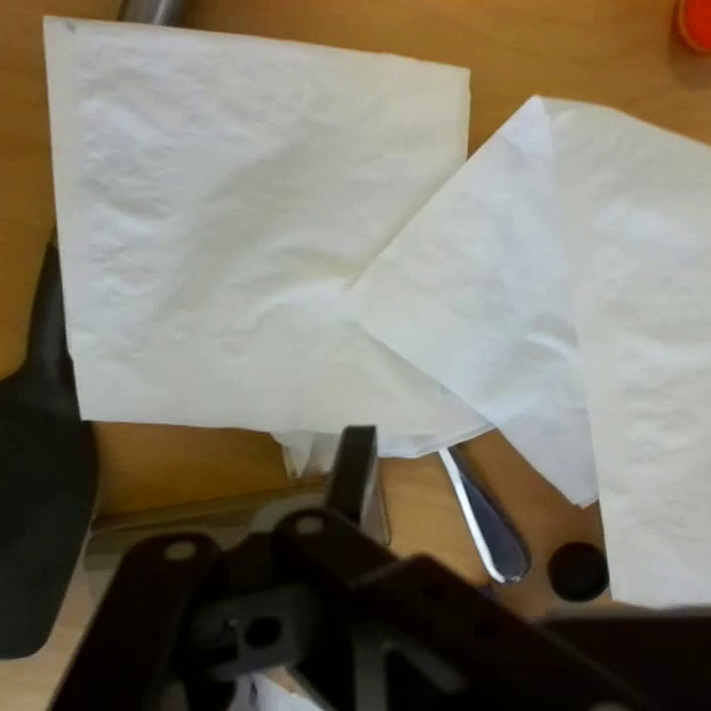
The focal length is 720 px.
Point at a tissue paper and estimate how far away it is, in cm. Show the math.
Position in the image: (253, 151)
Edges: (255, 37), (276, 431)
Span in the image = √((276 - 255)² + (431 - 37)²) = 395 px
True span ≈ 16.6 cm
Distance = focal length × true span / span in the image = 720 × 16.6 / 395 = 30.3 cm
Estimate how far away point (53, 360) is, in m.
0.31
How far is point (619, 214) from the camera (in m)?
0.23
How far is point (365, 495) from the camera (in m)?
0.13
